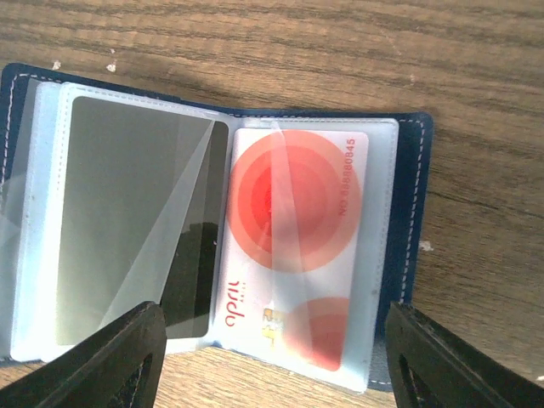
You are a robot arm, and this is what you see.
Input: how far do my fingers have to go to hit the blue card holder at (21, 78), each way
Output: left by 0.083 m; up by 0.063 m; forward by 0.041 m
